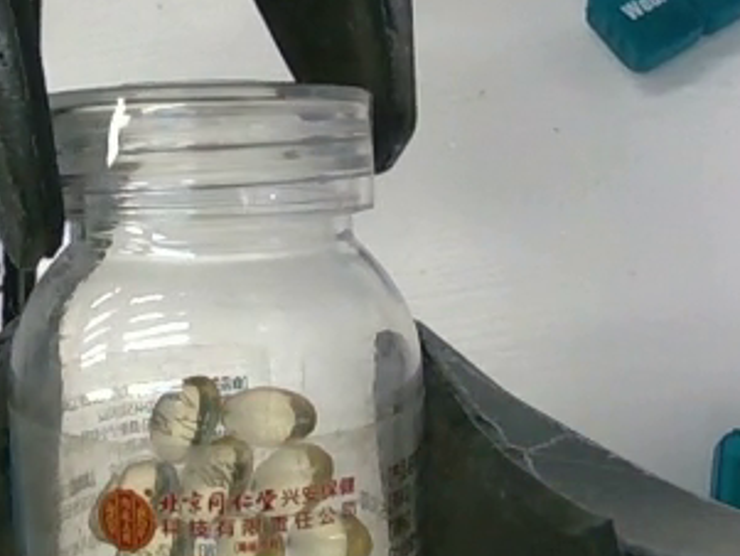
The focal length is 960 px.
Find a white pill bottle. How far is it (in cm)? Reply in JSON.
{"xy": [217, 357], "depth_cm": 9.5}
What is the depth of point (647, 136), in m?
0.360
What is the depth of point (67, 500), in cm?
9.9
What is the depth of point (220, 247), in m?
0.100
